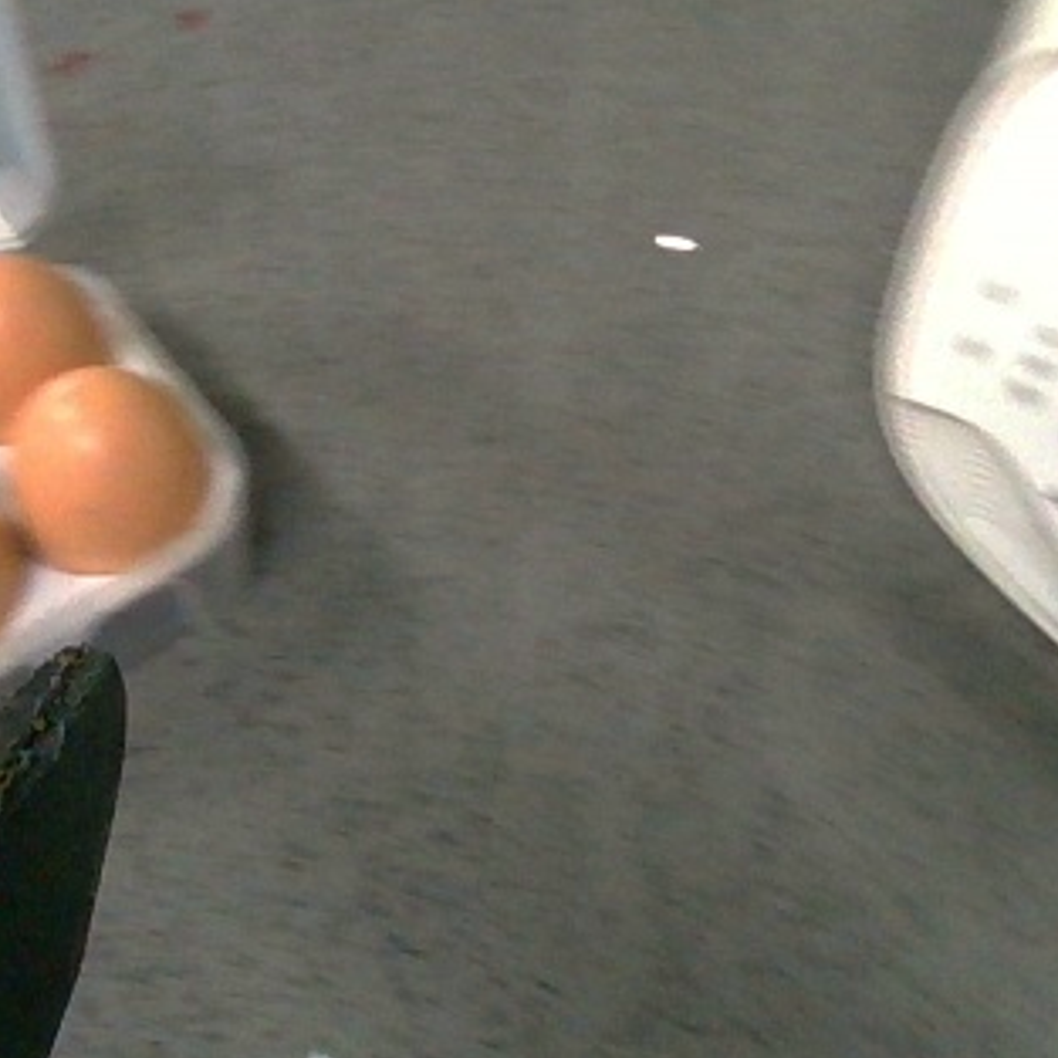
teleop here, will the egg seen at <109, 461> fit between the pads at 2 in open? -> Yes.
What distance separates the egg seen at <109, 461> from the camera? -> 11.0 in.
